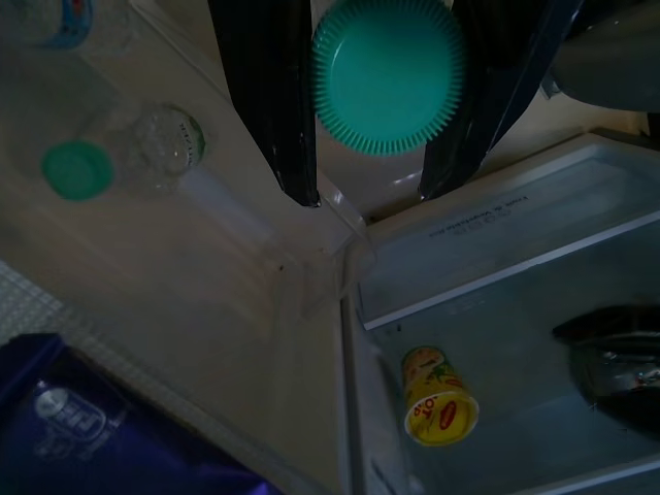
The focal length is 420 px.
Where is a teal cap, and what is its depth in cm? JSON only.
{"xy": [388, 74], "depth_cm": 7.1}
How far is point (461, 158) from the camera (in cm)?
8.5
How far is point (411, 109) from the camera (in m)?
0.075
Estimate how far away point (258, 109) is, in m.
0.077
